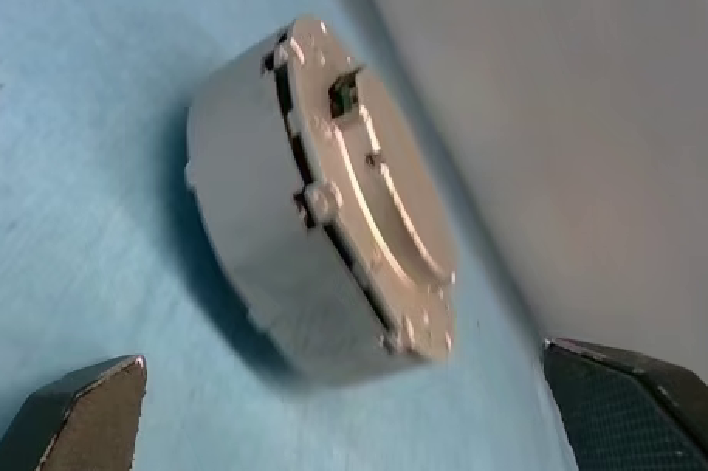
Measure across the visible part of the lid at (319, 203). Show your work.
Actual size ~ 8.6 cm
Edge pixels: (249, 48), (395, 371)
Size in the image = sqrt((395 - 249)**2 + (371 - 48)**2) = 354 px
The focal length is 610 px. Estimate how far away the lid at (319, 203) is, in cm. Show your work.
Depth = focal length * actual size / size in the image = 610 * 8.6 / 354 = 14.8 cm
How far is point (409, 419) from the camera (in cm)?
23.3
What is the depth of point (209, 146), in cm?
13.8
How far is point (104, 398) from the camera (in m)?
0.083
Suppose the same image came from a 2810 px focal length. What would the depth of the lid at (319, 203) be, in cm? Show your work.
Depth = focal length * actual size / size in the image = 2810 * 8.6 / 354 = 68.3 cm
